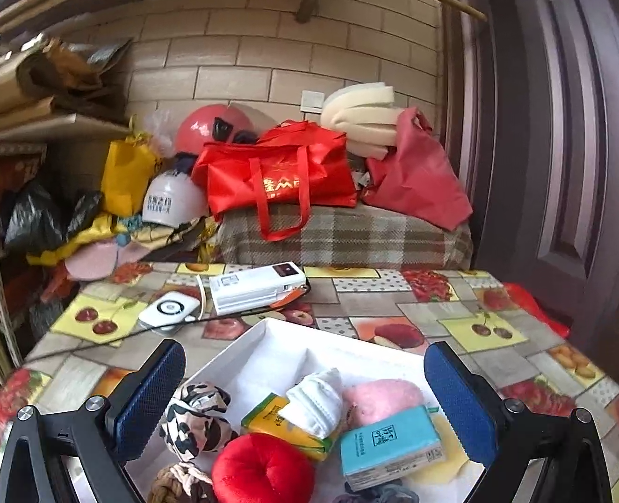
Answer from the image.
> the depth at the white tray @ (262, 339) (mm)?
Looks like 316 millimetres.
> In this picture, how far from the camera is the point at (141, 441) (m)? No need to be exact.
I'd say 0.06 metres.
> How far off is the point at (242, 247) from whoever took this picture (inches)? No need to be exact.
Looks like 28 inches.
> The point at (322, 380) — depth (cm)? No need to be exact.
Roughly 21 centimetres.
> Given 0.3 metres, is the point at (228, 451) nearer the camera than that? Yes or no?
Yes.
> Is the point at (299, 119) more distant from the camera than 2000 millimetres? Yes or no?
No.
